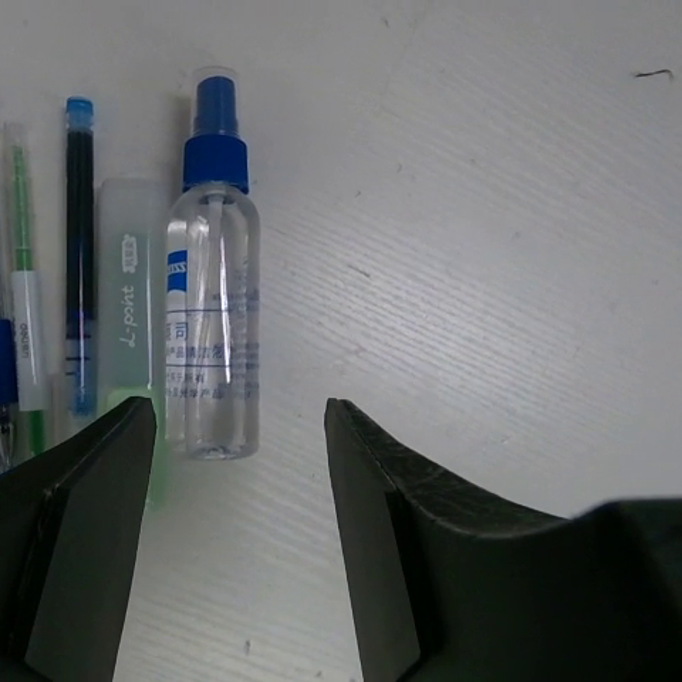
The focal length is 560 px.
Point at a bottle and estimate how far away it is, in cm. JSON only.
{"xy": [213, 226], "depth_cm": 18.2}
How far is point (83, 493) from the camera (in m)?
0.09
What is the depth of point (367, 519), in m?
0.09
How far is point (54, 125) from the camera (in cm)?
20.0
